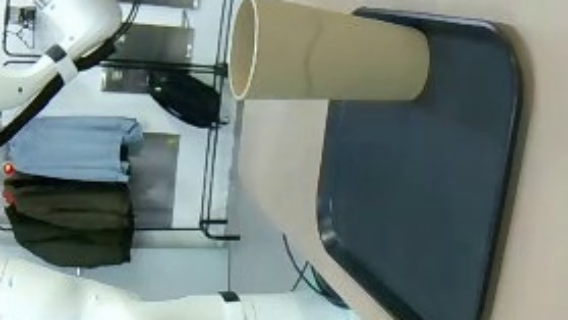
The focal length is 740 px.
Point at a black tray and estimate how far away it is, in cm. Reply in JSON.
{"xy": [414, 182], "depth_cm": 64.5}
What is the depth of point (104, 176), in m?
4.11
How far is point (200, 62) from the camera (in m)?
4.32
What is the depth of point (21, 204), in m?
3.88
